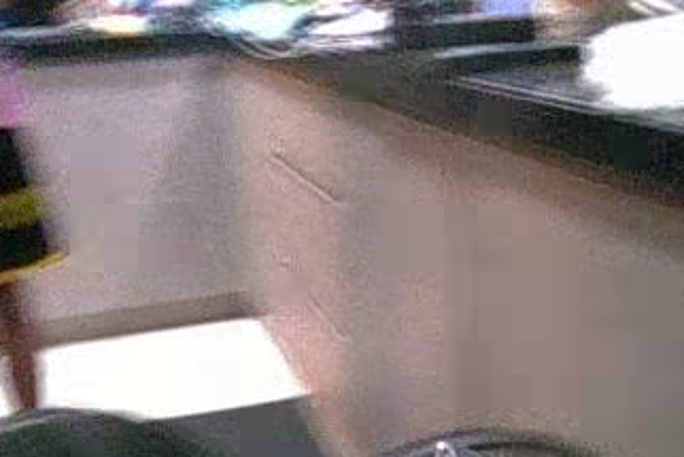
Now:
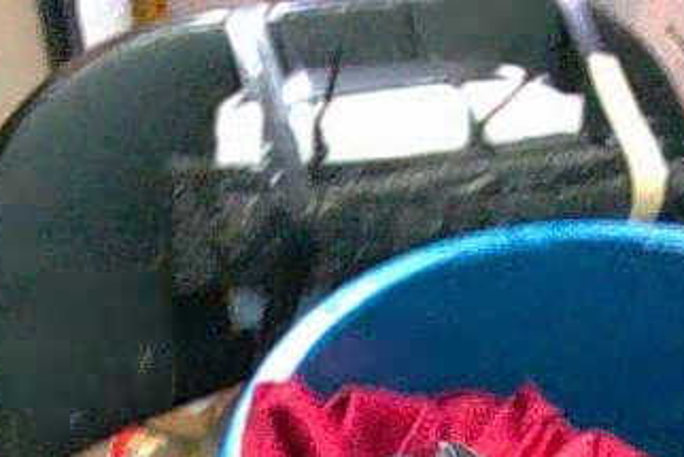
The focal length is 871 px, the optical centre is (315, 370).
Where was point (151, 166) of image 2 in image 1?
out of view
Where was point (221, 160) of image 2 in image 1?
out of view
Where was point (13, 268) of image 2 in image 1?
out of view
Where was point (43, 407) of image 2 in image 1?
out of view
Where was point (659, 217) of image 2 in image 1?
out of view
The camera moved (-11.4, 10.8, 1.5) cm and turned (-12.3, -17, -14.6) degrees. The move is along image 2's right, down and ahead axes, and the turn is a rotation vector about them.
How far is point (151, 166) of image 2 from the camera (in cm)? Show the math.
In image 1: out of view, so can't triangulate
Estimated depth ≈ 41.7 cm
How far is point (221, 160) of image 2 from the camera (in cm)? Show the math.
In image 1: out of view, so can't triangulate
Estimated depth ≈ 38.5 cm
